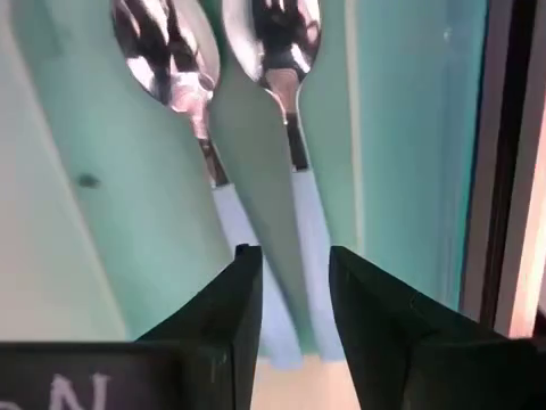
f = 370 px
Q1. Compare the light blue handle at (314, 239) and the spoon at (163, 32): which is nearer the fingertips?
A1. The light blue handle

